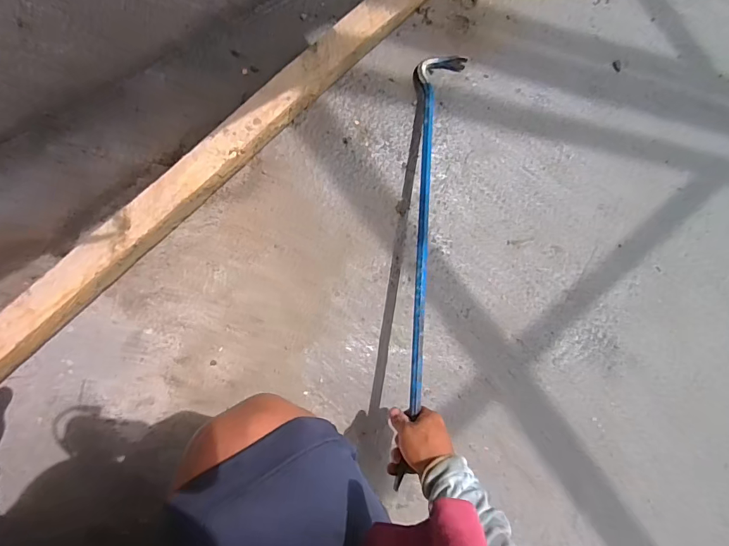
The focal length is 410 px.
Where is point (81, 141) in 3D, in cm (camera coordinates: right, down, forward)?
(-42.1, -19.5, 60.9)

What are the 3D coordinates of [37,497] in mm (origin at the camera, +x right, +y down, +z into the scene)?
(-439, 302, 550)

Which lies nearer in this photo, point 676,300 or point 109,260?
point 109,260

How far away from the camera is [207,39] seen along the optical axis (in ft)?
2.164

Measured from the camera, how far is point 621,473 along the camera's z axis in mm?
742

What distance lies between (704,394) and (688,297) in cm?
18.8

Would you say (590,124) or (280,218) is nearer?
(280,218)

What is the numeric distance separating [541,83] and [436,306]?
0.483m

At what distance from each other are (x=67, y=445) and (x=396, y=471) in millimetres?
452

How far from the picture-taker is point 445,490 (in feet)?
1.539

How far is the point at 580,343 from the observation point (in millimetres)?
757

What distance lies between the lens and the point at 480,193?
749 mm

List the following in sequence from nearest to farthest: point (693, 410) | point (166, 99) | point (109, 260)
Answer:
1. point (109, 260)
2. point (166, 99)
3. point (693, 410)

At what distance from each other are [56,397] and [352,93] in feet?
2.133

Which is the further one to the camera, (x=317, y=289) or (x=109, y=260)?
(x=317, y=289)

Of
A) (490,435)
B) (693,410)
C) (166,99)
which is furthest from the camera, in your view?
(693,410)

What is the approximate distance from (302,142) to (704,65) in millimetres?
844

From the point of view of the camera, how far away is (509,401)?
2.386ft

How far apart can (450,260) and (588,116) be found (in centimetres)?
41.0

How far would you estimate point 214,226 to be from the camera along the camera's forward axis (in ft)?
2.128

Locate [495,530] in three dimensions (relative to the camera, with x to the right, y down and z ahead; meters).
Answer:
(0.137, 0.269, 0.428)

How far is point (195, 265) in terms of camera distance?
0.638m

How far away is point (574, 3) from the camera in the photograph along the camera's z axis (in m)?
0.807
